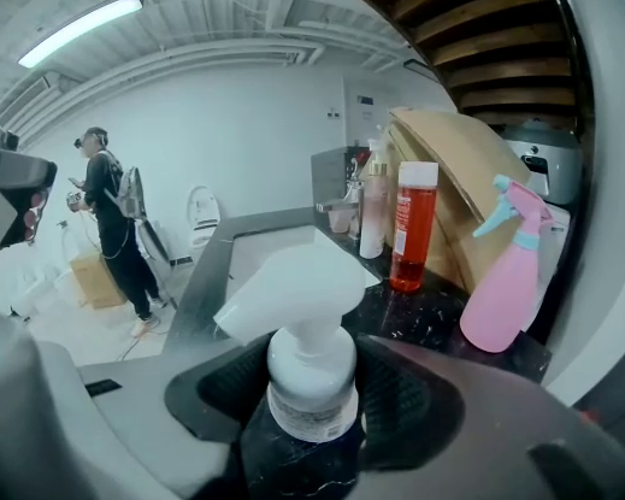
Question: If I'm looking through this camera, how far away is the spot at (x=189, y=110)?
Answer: 161.8 centimetres

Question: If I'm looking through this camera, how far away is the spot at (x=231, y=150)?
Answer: 198.7 centimetres

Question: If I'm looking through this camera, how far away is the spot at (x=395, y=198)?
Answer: 37.0 centimetres

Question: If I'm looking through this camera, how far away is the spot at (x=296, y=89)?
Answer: 194.5 centimetres

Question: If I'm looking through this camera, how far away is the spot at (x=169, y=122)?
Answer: 158.5 centimetres

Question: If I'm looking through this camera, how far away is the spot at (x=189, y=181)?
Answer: 193.7 centimetres

